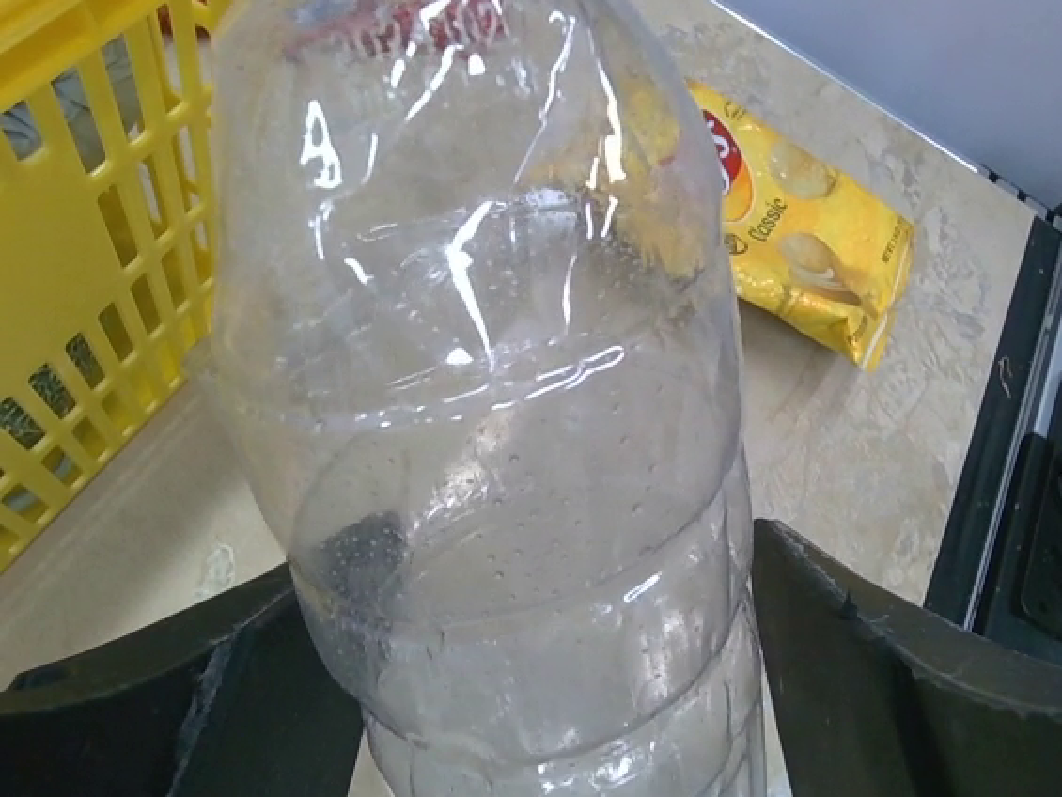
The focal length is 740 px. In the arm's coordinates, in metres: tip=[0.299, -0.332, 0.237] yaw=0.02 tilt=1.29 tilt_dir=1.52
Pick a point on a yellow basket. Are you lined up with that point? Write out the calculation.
Yellow basket: pixel (106, 179)
Where the gripper would land, going straight down: (483, 660)
Offset right in the image ≈ -0.133 m
Offset up in the image ≈ 0.113 m
Image right, in the arm's axes = (cos(yaw), sin(yaw)) = (cos(0.02), sin(0.02)) = (1.000, 0.020)
Image up, in the arm's axes = (-sin(yaw), cos(yaw)) = (-0.020, 1.000)
Move = offset right × image right + offset up × image up = -0.133 × (1.000, 0.020) + 0.113 × (-0.020, 1.000) = (-0.135, 0.110) m
New position = tip + move = (0.299, -0.332) + (-0.135, 0.110) = (0.164, -0.222) m
Length of the move = √((-0.135)² + 0.110²) = 0.174 m
Lined up (within 0.02 m)? 0.174 ≥ 0.02, so no
